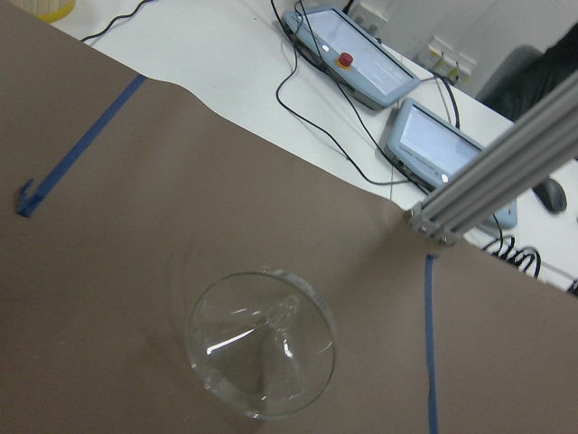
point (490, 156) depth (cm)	45
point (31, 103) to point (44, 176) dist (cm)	10
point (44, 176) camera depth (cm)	39
